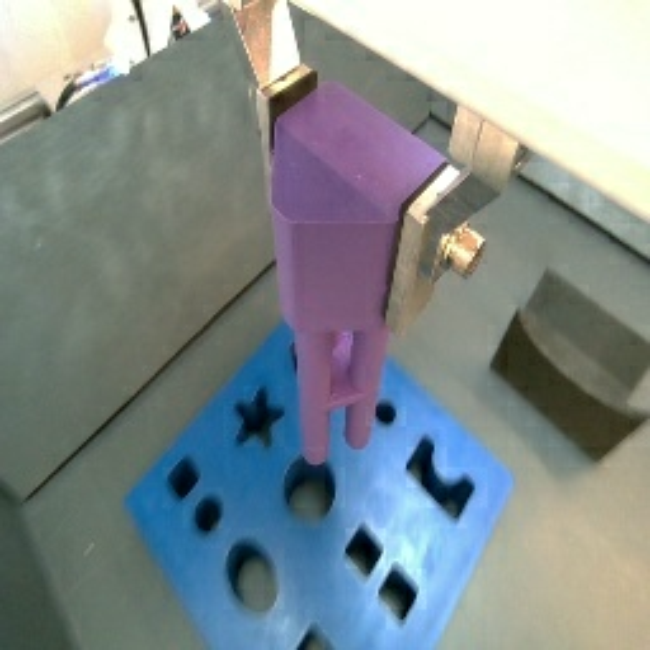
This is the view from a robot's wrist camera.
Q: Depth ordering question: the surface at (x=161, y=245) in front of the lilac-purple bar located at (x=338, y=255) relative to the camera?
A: No.
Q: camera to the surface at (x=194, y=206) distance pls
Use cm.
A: I'd say 44.2cm.
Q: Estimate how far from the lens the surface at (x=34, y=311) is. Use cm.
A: 36.2cm, roughly.
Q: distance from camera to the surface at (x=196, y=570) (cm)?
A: Roughly 30.2cm.
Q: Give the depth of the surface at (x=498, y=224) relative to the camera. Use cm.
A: 52.7cm from the camera.
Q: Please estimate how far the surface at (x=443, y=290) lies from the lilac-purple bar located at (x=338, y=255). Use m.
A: My estimate is 0.372m.
